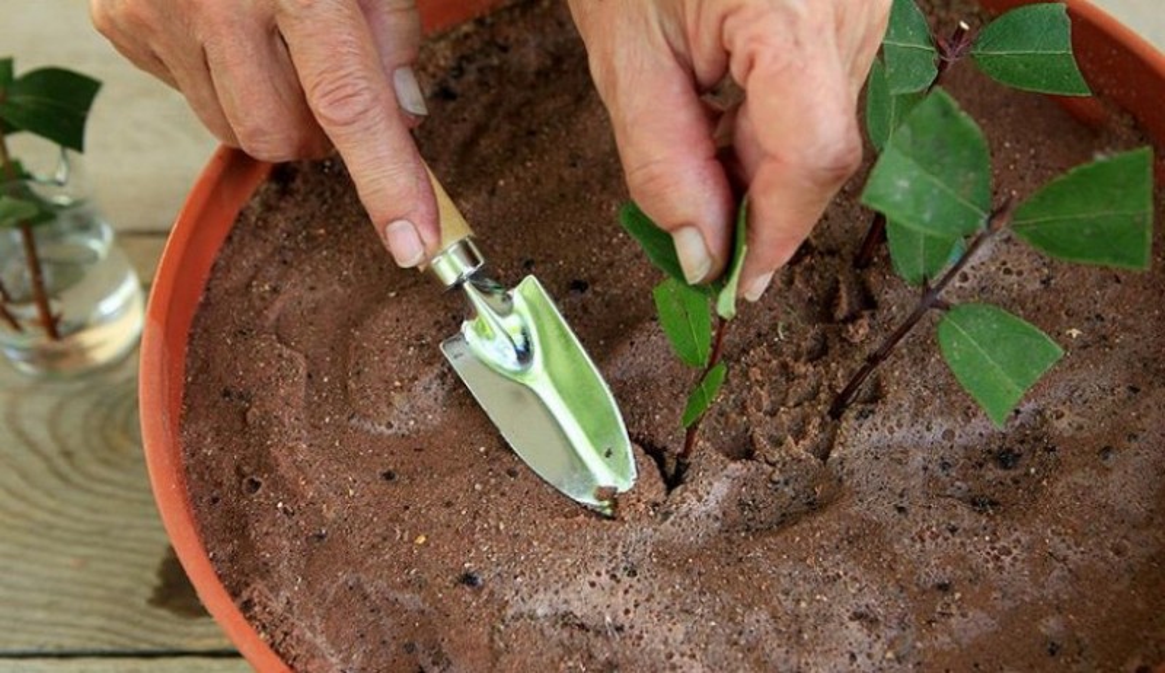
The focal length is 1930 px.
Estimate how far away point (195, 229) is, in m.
0.602
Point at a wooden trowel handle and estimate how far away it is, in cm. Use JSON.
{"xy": [452, 242], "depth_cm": 57.0}
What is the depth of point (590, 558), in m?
0.560
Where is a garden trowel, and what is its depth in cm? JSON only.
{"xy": [533, 375], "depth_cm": 58.3}
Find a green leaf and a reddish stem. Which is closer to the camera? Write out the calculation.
Green leaf: pixel (934, 172), depth ≈ 47.0 cm
Reddish stem: pixel (944, 64), depth ≈ 60.2 cm
Compare the depths: 47.0 < 60.2
Answer: green leaf
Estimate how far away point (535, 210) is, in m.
0.635
